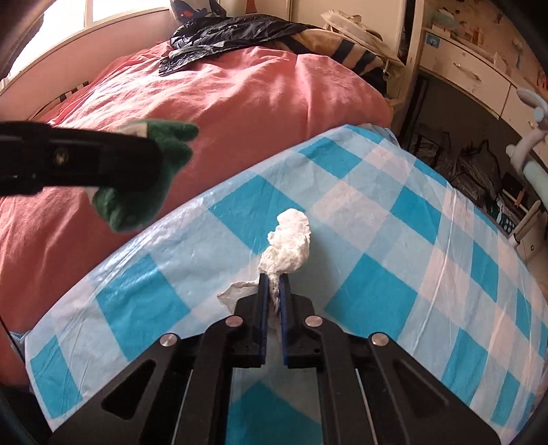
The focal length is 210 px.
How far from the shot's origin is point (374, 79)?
17.45 inches

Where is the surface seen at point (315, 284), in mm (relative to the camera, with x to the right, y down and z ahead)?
(27, 35, 129)

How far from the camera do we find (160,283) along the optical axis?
120 mm

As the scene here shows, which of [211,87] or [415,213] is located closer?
[415,213]

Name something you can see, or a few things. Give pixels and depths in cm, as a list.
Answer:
- tissue (289, 245): 12.1 cm

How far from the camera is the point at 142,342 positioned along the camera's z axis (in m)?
0.095

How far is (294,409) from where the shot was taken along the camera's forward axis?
0.267 feet

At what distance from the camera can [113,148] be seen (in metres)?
0.049

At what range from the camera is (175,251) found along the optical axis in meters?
0.136

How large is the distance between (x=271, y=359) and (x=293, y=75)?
395mm

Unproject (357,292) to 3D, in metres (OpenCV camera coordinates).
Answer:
(0.054, 0.041, 0.126)

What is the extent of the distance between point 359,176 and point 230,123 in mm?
145

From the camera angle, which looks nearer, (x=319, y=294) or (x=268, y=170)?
(x=319, y=294)

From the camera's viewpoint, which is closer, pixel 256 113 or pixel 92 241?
pixel 92 241

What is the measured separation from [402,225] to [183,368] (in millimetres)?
188

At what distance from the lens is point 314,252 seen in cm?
14.3

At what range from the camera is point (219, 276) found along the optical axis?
5.04 inches

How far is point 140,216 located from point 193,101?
0.192 m
